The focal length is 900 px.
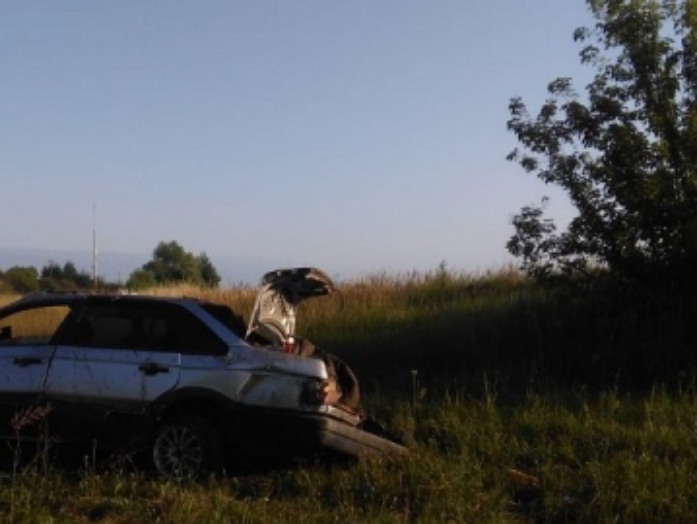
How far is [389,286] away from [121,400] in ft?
33.7

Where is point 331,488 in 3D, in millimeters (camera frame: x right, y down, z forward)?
(-136, 1778, 6955)

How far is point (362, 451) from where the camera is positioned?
7.41m

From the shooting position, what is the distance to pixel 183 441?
741 cm

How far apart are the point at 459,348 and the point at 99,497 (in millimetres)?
6779

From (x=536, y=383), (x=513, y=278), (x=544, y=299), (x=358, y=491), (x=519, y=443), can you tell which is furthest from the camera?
(x=513, y=278)

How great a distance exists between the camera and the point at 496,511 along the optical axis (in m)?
6.41

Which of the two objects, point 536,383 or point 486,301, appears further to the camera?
point 486,301

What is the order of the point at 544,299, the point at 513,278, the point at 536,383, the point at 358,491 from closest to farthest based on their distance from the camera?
the point at 358,491 < the point at 536,383 < the point at 544,299 < the point at 513,278

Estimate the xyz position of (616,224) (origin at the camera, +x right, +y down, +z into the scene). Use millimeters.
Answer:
(3274, -448, 11414)

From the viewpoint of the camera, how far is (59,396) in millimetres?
7543

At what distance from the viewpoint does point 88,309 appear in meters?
7.98

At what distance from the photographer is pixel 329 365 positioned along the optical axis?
7834 millimetres

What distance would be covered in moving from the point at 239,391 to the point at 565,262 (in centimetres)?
602

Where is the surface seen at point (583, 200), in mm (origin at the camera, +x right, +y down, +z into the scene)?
(2912, -746, 11568)

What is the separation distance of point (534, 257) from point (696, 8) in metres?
3.47

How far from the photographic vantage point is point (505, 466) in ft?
25.2

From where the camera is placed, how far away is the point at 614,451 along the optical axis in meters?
7.81

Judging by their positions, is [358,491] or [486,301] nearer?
[358,491]

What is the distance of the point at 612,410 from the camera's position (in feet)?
29.6

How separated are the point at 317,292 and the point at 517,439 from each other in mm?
2303

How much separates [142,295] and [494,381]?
4527 millimetres

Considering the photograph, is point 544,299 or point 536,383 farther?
point 544,299
